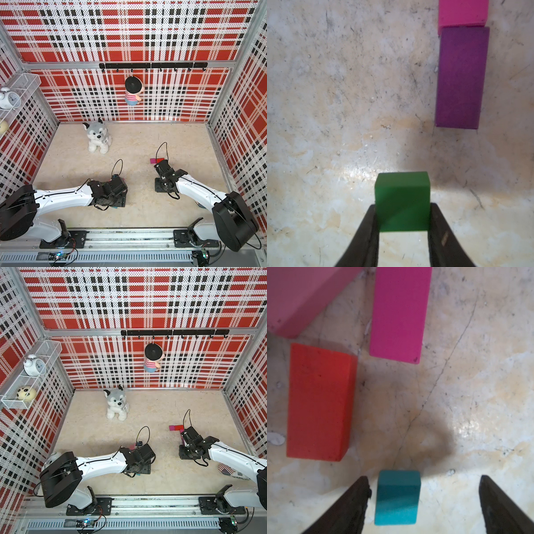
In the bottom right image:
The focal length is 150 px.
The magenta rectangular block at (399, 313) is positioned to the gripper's left.
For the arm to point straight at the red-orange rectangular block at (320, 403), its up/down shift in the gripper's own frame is 0.05 m up.
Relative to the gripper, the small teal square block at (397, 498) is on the left.
